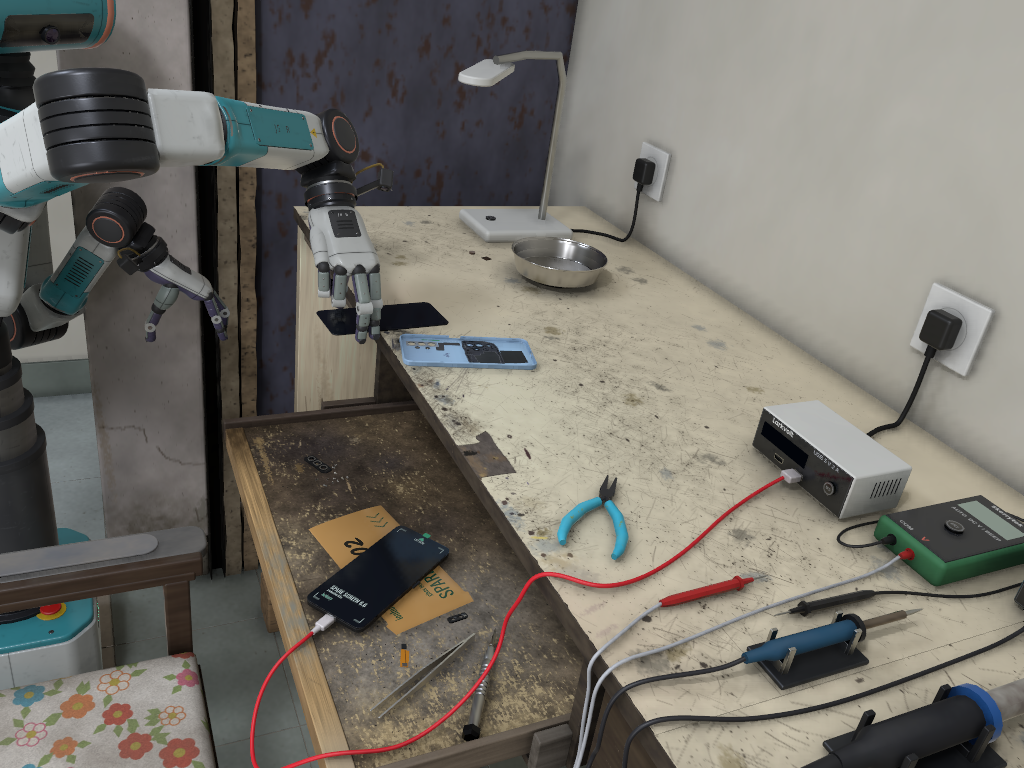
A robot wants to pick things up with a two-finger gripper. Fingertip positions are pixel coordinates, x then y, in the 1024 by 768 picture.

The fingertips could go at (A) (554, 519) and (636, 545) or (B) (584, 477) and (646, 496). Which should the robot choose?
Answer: A

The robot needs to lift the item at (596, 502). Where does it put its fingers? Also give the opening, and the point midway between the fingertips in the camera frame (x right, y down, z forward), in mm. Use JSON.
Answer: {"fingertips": [[564, 505], [634, 524]], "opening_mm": 67, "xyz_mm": [82, 122, 813]}

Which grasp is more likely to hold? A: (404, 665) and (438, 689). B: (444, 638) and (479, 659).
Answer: A

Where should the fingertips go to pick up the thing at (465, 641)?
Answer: [[414, 665], [440, 684]]

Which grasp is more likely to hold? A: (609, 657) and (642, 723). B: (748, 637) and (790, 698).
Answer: B

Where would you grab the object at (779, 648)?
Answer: [[748, 638], [826, 685]]

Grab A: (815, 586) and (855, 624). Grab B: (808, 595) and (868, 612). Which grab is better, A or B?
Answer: A

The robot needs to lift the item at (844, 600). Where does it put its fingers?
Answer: [[827, 591], [851, 616]]

